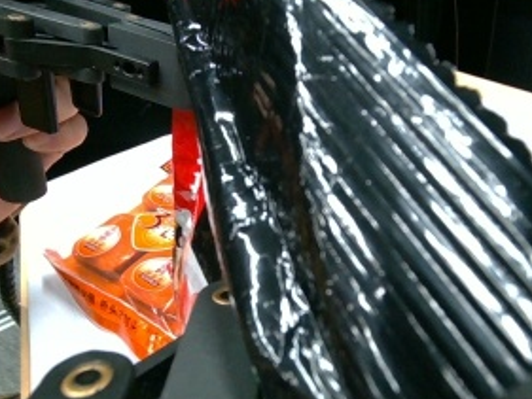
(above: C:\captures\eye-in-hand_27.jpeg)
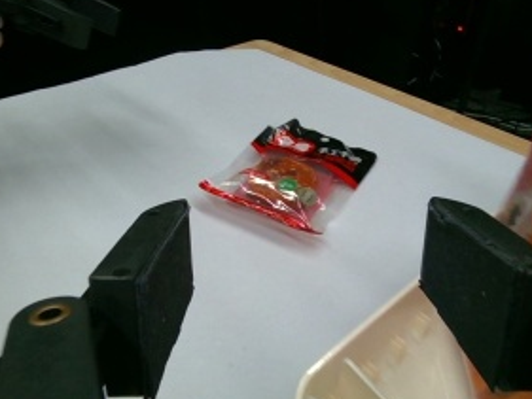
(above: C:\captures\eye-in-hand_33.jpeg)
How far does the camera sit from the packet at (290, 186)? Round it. 14 in
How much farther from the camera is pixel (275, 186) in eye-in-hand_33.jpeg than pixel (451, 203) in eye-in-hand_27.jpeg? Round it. 11 in
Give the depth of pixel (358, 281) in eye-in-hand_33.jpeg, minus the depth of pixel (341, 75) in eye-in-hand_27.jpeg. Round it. 9 in
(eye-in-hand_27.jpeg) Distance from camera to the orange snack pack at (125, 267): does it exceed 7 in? Yes
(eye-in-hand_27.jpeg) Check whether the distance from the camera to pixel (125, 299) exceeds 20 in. No
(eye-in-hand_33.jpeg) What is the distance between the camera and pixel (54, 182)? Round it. 15 in
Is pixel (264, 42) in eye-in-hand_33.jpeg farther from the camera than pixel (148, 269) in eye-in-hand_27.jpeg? Yes
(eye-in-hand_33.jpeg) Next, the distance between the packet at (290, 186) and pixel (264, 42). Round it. 18 in
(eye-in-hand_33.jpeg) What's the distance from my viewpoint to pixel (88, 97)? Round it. 21 in
